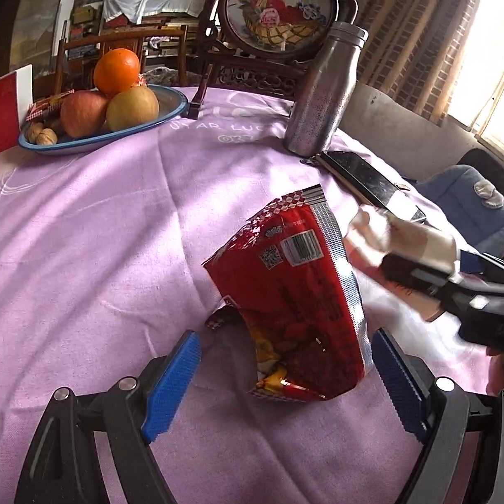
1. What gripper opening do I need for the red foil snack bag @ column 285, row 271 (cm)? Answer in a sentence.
The physical width of the red foil snack bag @ column 285, row 271 comes out to 5.7 cm.
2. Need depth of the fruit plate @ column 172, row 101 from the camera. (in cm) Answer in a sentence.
Looking through the camera, the fruit plate @ column 172, row 101 is about 35.0 cm away.
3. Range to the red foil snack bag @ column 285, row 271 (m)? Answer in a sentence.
From where the picture was taken, the red foil snack bag @ column 285, row 271 is about 0.108 m away.
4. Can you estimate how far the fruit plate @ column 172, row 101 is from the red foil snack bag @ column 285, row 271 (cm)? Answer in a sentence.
The 3D distance between the red foil snack bag @ column 285, row 271 and the fruit plate @ column 172, row 101 comes to 43.0 cm.
